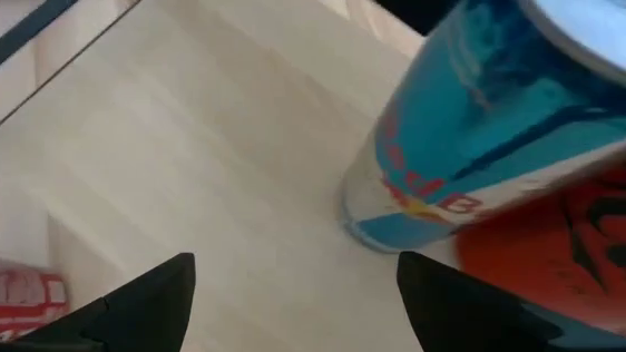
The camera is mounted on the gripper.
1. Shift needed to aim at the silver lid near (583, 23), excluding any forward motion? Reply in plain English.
Along its own axes, the gripper should go toward the silver lid near (583, 23) by 3.6 centimeters to the right and 6.2 centimeters up.
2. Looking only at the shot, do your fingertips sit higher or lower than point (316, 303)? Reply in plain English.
The fingertips are higher in the shot.
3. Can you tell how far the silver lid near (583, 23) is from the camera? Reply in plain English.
In camera coordinates, the silver lid near (583, 23) has a depth of 5.3 centimeters.
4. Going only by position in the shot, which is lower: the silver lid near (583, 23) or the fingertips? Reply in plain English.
In the shot, the fingertips appear lower than the silver lid near (583, 23).
